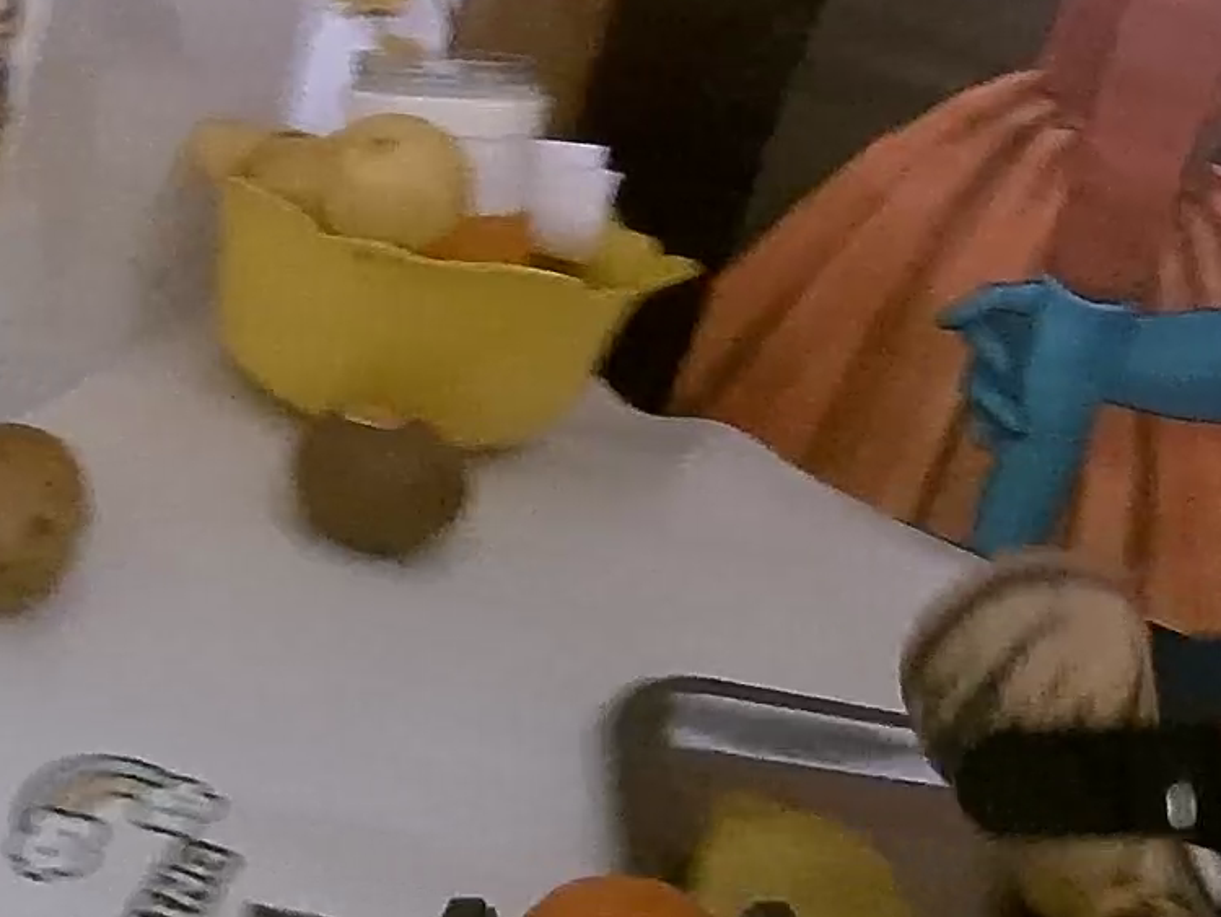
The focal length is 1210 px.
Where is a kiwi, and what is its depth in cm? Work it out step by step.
Pixel: (380, 487)
Edges: (292, 482), (466, 500)
Apparent span = sqrt((466 - 292)^2 + (500 - 482)^2) = 175 px
Physical span: about 6.0 cm
Depth = focal length * physical span / apparent span = 1210 * 6.0 / 175 = 41.5 cm
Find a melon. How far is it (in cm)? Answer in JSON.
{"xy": [1031, 655], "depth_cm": 19.1}
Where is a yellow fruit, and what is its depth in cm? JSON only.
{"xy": [798, 868], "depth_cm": 26.6}
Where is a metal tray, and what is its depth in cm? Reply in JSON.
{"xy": [765, 720], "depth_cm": 38.8}
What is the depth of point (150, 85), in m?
0.414
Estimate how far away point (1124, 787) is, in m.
0.165
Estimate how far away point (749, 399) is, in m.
0.845
